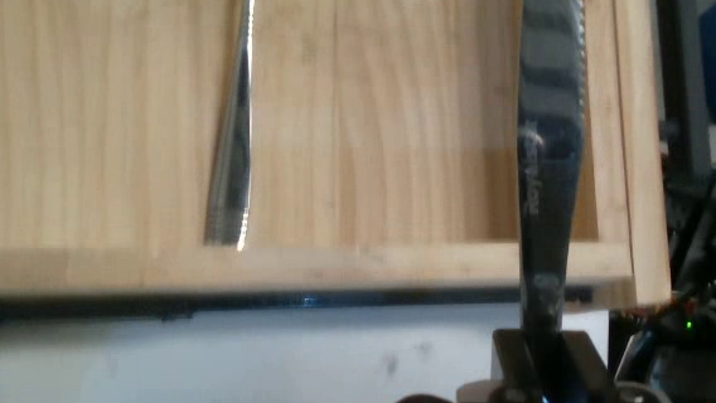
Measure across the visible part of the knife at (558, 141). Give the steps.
True size ≈ 1.4 cm
Endpoints: (517, 141), (582, 142)
Size in pixels = √((582 − 517)² + (142 − 141)²) = 65 px
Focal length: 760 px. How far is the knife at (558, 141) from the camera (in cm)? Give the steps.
Depth = focal length × true size / size in pixels = 760 × 1.4 / 65 = 16.4 cm
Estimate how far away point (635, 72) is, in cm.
34.9
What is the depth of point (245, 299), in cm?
34.4
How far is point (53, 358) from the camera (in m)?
0.38
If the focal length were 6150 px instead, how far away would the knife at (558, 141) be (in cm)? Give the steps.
Depth = focal length × true size / size in pixels = 6150 × 1.4 / 65 = 132.5 cm
